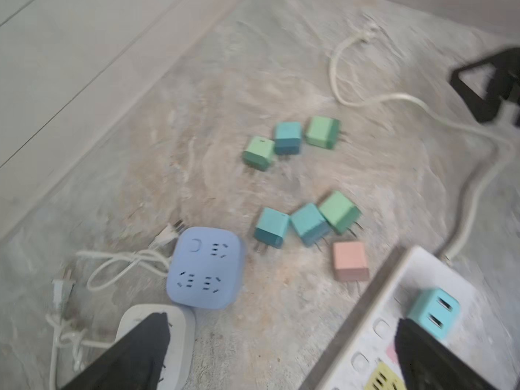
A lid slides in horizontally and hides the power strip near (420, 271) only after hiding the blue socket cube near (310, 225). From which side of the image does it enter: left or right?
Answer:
Left.
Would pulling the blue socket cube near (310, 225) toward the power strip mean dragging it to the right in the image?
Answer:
Yes.
